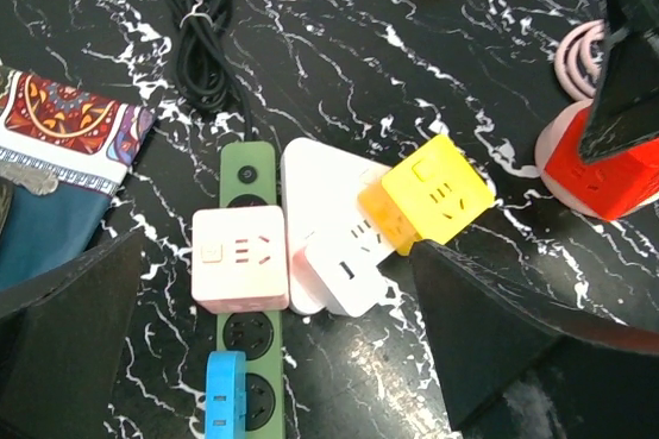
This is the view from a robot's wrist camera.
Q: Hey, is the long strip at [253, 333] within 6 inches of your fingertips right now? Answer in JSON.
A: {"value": false}
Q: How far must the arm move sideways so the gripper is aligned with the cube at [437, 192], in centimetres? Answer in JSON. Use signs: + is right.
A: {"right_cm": 10.1}
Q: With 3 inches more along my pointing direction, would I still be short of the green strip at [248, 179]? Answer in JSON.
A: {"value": true}
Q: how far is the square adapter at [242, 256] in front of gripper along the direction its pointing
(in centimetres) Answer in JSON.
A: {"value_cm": 7.5}
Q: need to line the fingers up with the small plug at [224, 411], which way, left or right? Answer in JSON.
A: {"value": "left"}
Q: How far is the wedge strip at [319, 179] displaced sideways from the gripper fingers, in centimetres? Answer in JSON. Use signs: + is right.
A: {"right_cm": 2.8}
